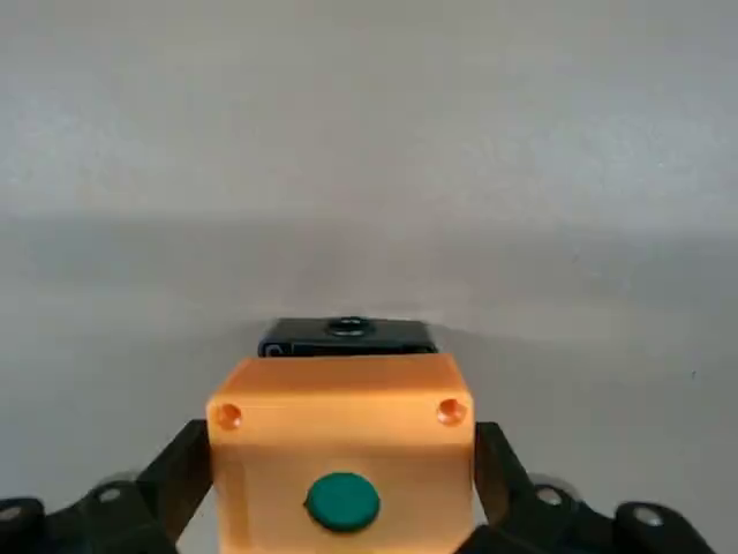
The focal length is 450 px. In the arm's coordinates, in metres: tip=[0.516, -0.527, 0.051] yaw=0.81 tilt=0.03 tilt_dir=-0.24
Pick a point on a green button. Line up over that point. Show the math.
Green button: at (341, 501)
Spot straight below the gripper: (347, 428)
Error right in the picture ~ 0.000 m
Error up in the picture ~ -0.007 m
Picture right, in the arm's axes = (cos(yaw), sin(yaw)) = (cos(0.81), sin(0.81)) = (0.689, 0.724)
Picture up, in the arm's axes = (-sin(yaw), cos(yaw)) = (-0.724, 0.689)
Move = error right * picture right + error up * picture up = 0.000 * (0.689, 0.724) + (-0.007) * (-0.724, 0.689) = (0.005, -0.005) m
Target = tip + move = (0.516, -0.527) + (0.005, -0.005) = (0.521, -0.532) m
Length of the move = sqrt(0.005**2 + (-0.005)**2) = 0.007 m
Lined up before moving (within 0.02 m)? 0.007 < 0.02, so yes
